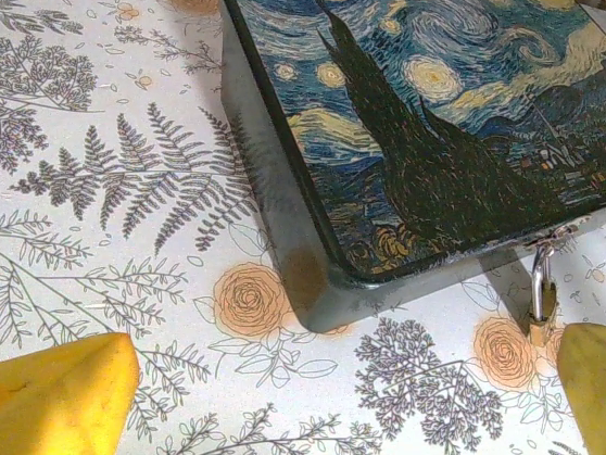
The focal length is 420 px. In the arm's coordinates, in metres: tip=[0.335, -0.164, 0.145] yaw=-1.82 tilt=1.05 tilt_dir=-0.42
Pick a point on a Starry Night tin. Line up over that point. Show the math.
Starry Night tin: pixel (443, 97)
Spot straight below the gripper: (270, 411)
Offset right in the image ≈ 0.063 m
Offset up in the image ≈ 0.132 m
Image right, in the arm's axes = (cos(yaw), sin(yaw)) = (cos(-1.82), sin(-1.82)) = (-0.247, -0.969)
Image up, in the arm's axes = (-sin(yaw), cos(yaw)) = (0.969, -0.247)
Move = offset right × image right + offset up × image up = 0.063 × (-0.247, -0.969) + 0.132 × (0.969, -0.247) = (0.112, -0.094) m
Goal = tip + move = (0.335, -0.164) + (0.112, -0.094) = (0.447, -0.258) m
Distance to move = √(0.112² + (-0.094)²) = 0.146 m
Lined up before the move (within 0.02 m)? 0.146 ≥ 0.02, so no
